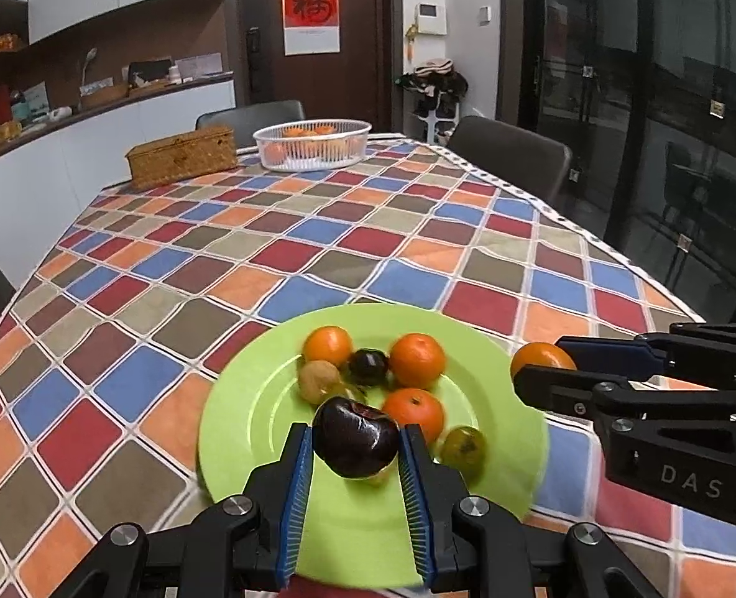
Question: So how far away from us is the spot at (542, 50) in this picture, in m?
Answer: about 1.42 metres

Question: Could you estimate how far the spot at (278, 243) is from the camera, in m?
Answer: about 0.46 metres

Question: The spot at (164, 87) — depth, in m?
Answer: about 1.45 metres

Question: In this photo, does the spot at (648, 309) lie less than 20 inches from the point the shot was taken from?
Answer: yes

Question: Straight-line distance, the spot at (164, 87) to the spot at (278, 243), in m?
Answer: about 1.63 metres

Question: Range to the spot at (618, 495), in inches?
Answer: about 7 inches

